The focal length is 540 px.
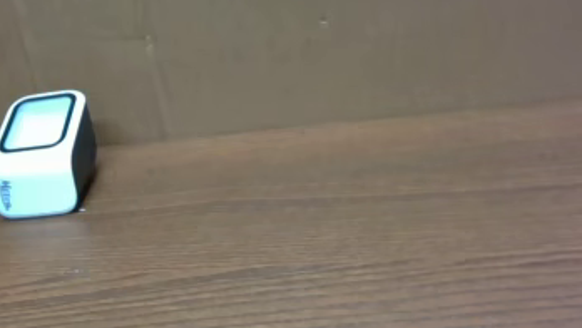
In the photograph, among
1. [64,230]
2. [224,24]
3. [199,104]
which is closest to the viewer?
[64,230]

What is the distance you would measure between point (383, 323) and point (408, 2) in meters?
0.349

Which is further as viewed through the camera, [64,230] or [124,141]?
[124,141]

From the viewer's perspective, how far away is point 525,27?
58.7 centimetres

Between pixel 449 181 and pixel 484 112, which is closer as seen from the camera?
pixel 449 181

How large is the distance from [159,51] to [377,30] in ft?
0.767

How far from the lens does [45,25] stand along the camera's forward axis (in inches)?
22.74

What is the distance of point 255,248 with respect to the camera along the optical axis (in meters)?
0.429

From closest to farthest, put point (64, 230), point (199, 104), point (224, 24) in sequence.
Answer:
point (64, 230), point (224, 24), point (199, 104)

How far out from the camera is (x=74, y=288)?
398 mm

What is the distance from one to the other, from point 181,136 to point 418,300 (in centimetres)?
36.7

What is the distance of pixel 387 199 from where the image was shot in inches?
18.77

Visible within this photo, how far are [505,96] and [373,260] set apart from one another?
30.4 centimetres

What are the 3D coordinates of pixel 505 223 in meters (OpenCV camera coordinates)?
(0.155, 0.044, 0.435)

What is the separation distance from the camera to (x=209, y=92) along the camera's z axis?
61.7 centimetres

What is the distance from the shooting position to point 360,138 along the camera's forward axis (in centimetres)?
58.9

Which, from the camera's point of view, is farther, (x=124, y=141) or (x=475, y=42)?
(x=124, y=141)

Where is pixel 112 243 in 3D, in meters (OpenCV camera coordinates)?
(-0.154, 0.069, 0.451)

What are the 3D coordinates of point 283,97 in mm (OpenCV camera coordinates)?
(-11, -74, 619)

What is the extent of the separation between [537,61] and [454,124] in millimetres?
105

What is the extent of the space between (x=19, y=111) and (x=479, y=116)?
0.481 meters

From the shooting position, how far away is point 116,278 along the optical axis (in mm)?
408

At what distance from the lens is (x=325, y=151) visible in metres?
0.569
